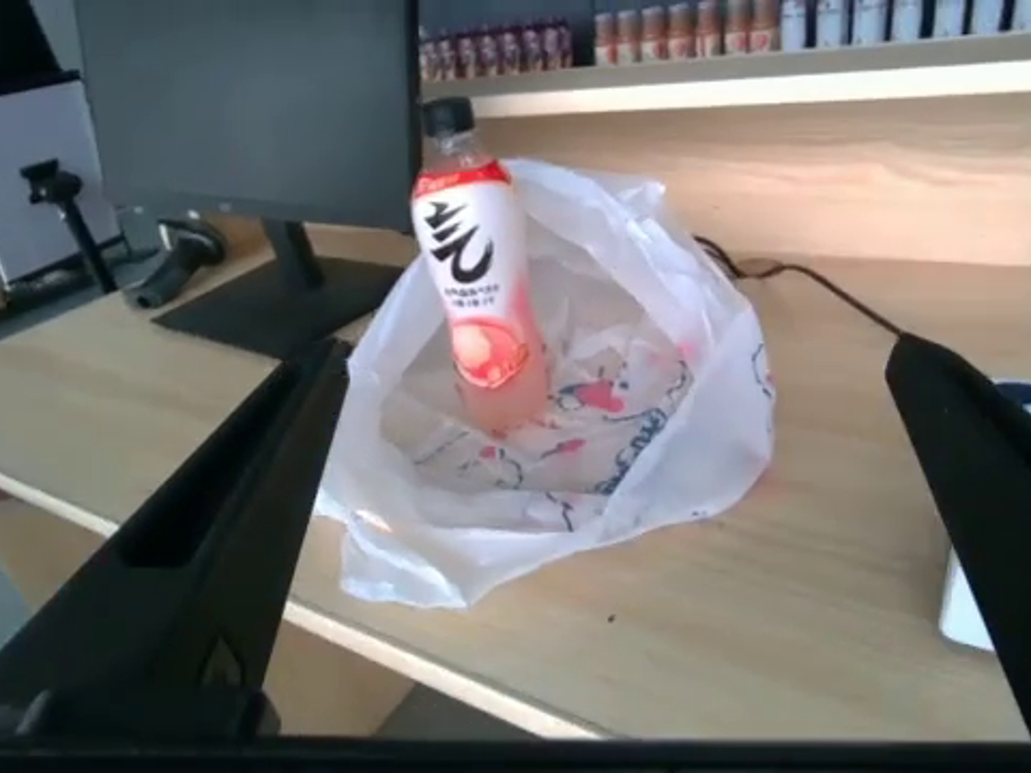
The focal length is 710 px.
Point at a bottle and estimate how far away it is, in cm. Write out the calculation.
Pixel: (467, 205)
Edges: (436, 102), (525, 422)
Size in pixels = √((525 - 436)² + (422 - 102)²) = 332 px
True size ≈ 20.8 cm
Distance from the camera = focal length × true size / size in pixels = 710 × 20.8 / 332 = 44.5 cm
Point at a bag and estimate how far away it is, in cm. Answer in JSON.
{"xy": [467, 505], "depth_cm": 39.1}
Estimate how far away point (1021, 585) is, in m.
0.087
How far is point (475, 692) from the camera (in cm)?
31.7
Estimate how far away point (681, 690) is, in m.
0.300
